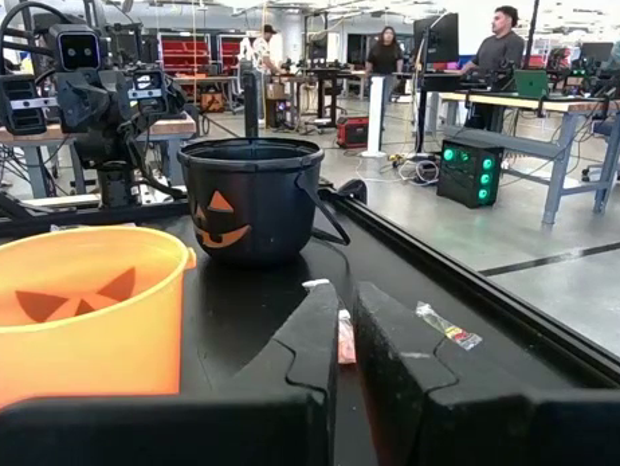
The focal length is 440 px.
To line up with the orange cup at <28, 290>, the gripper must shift left.
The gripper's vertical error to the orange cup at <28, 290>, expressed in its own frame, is 9.3 cm down.
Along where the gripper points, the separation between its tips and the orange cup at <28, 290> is 18.5 cm.
